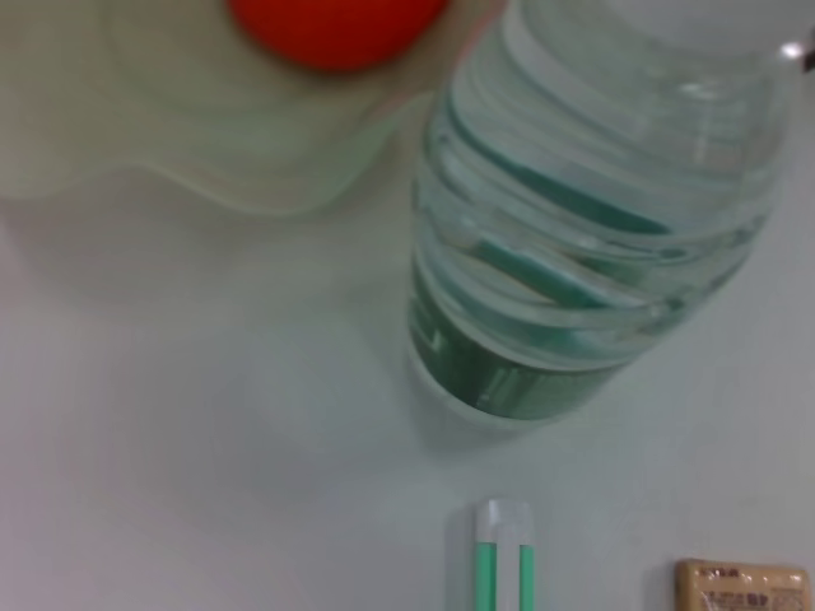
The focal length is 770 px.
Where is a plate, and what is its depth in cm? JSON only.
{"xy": [192, 139], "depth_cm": 25.6}
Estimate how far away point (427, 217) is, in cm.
13.7
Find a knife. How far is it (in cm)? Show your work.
Position in the image: (503, 560)
Endpoints: (475, 554), (532, 554)
Size in pixels = 532 - 475 = 57 px
Real size ≈ 1.6 cm
Distance from the camera = focal length * real size / size in pixels = 770 * 1.6 / 57 = 21.6 cm
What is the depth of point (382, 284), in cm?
24.4
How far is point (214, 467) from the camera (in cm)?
22.6
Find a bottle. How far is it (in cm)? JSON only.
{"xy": [587, 241], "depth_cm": 11.6}
